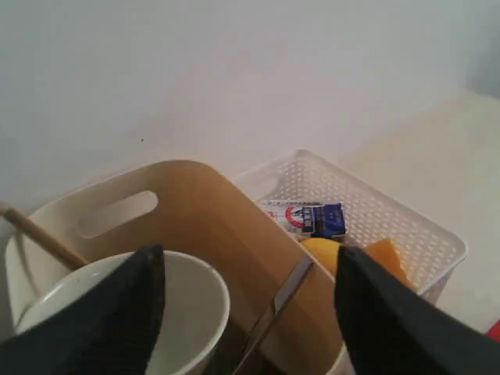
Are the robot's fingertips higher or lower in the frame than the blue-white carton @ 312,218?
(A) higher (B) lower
(B)
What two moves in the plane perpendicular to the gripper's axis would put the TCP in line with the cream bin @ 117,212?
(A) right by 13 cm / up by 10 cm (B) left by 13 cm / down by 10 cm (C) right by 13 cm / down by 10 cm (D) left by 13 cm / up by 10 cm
(B)
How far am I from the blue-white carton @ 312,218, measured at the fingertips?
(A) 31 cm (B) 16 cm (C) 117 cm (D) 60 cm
(A)
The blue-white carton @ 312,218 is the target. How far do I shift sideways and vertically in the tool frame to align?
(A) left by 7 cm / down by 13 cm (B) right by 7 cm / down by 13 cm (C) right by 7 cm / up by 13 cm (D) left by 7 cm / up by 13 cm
(B)
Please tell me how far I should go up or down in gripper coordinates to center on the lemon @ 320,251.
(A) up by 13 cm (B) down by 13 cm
(B)
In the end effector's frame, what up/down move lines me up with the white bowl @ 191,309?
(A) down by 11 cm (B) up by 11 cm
(A)
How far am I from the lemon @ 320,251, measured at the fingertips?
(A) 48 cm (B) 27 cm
(B)
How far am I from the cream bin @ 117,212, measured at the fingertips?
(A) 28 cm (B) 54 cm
(A)
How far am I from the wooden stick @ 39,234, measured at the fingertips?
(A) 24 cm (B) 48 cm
(A)
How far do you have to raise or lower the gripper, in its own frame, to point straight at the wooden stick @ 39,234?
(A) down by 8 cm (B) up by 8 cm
(A)
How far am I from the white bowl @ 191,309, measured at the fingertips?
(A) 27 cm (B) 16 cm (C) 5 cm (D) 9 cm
(B)
